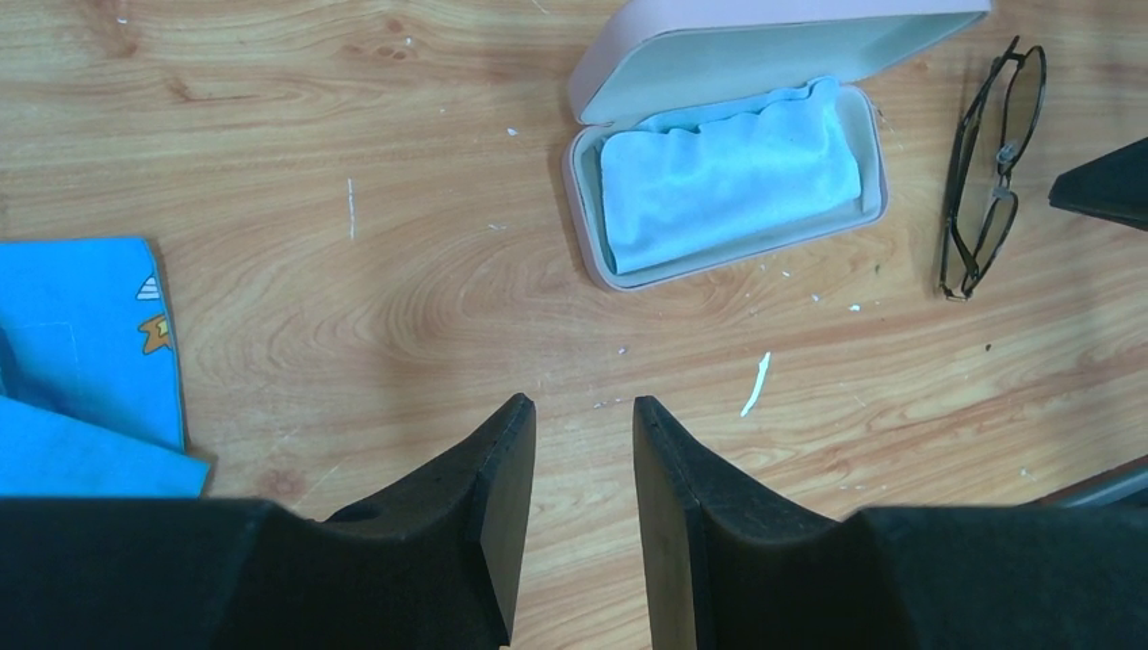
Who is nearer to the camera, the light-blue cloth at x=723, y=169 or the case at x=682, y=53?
The case.
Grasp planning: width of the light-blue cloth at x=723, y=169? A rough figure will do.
~6 cm.
